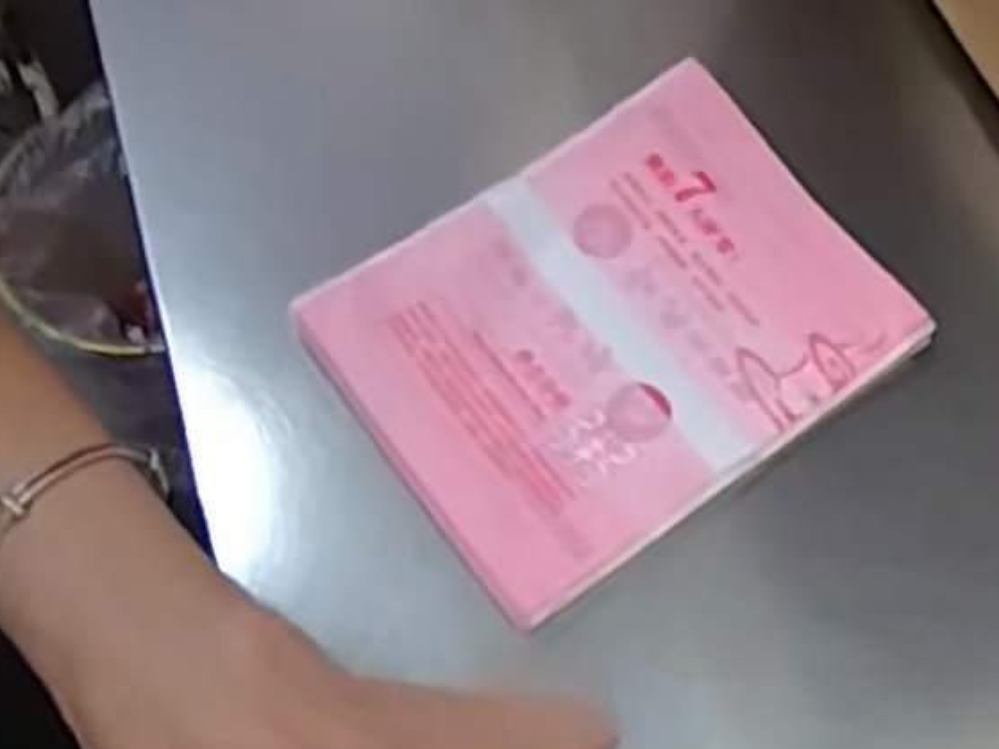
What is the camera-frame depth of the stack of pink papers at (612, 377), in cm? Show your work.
Edges: (399, 476), (802, 184)
Real size across the line of sight ~ 15.8 cm
Apparent size = sqrt((802 - 399)**2 + (476 - 184)**2) = 498 px
Focal length ~ 1300 px
Depth = focal length * real size / apparent size = 1300 * 15.8 / 498 = 41.2 cm
